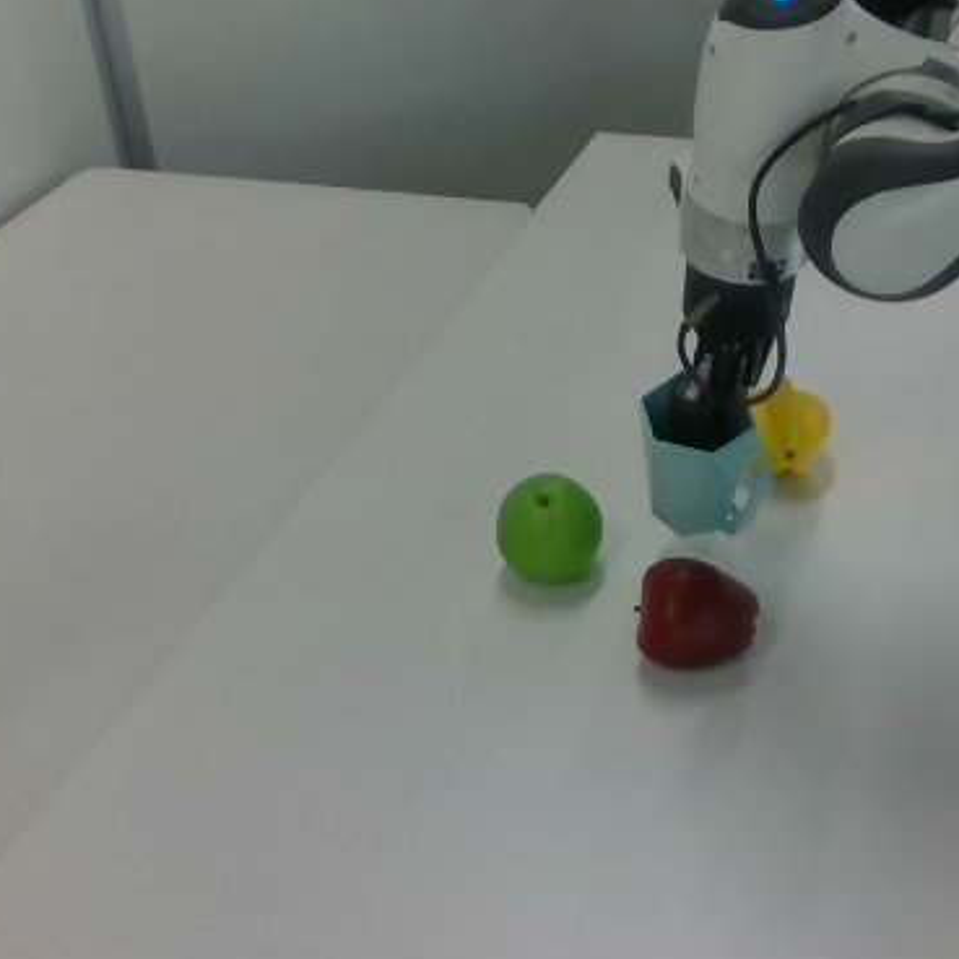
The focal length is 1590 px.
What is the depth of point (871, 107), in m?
0.905
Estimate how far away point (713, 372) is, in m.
1.083
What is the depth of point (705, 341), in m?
1.074
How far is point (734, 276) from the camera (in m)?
1.019
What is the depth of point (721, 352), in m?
1.075
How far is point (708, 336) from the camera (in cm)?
107.0
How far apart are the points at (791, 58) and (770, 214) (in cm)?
10.4
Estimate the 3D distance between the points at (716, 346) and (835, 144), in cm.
19.5
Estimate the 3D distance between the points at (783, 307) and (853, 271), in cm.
16.8
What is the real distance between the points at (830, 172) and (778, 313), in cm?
18.4
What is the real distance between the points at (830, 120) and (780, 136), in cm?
3.6
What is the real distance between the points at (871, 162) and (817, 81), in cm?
8.7
